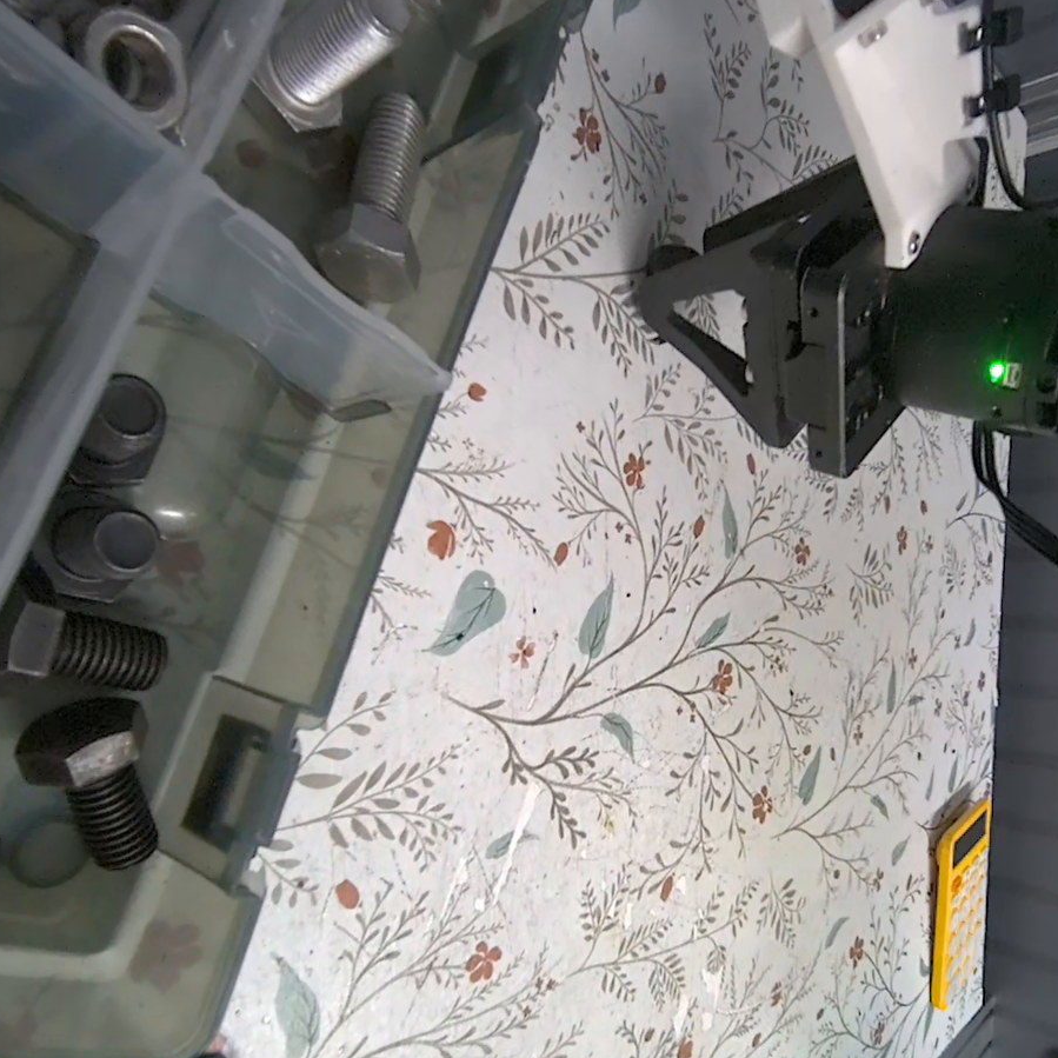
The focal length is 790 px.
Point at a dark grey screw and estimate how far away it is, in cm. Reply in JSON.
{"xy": [75, 745], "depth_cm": 16.3}
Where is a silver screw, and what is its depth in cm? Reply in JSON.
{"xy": [343, 34], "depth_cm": 17.6}
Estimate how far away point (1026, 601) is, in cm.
70.5
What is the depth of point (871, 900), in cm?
52.0
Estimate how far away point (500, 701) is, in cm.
27.6
